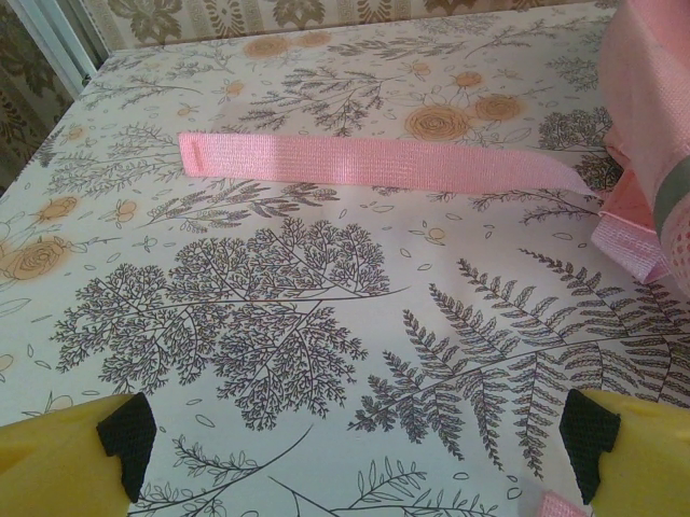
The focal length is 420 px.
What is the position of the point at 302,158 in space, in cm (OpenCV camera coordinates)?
(-2.6, -5.6, 23.3)

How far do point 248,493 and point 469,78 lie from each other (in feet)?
0.924

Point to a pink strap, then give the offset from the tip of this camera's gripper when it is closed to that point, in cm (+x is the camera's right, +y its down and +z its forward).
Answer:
(377, 162), offset (1.4, -8.6, 13.0)

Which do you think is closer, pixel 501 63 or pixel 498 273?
pixel 498 273

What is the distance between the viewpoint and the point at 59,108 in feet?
1.290

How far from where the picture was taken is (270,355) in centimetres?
17.4

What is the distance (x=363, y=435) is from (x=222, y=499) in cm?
5.3

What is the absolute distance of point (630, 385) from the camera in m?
0.152

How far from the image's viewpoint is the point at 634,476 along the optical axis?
0.072 metres

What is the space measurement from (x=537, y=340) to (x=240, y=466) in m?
0.122

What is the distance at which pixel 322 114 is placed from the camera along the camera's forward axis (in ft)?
0.925

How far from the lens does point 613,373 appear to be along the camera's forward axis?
155 mm

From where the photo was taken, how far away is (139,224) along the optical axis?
23.2 centimetres

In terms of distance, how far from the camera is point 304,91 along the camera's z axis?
0.997 ft

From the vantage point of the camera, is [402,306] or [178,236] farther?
[178,236]

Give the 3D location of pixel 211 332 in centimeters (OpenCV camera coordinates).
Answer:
(-6.0, 3.2, 18.4)

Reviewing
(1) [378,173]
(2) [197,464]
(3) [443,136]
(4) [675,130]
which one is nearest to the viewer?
(4) [675,130]

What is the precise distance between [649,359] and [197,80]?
0.342m
